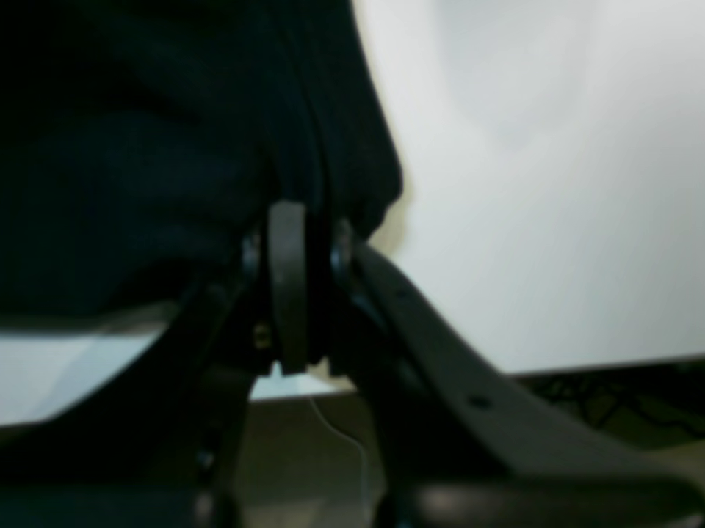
Question: Between the point at 487,59 and the point at 255,78, which is further from where the shot was taken?
Answer: point at 487,59

Question: Which is closest to the camera between the point at 468,48 and the point at 11,291?
Answer: point at 11,291

Question: Estimate depth: the point at 548,210. In centimeters, please.
Answer: 17.0

Question: does the point at 21,336 sit further than 6cm away from the lens
Yes or no?
Answer: yes

Question: How far away does the point at 227,298 sit from the point where this was shot (centimeters)?
Answer: 8.4

Question: The point at 548,210 is how far from the point at 468,48 (centimeters)?
Answer: 7.1

Question: Distance between the point at 21,336 and the point at 255,78 please
In centimeters, please.
Answer: 11.1

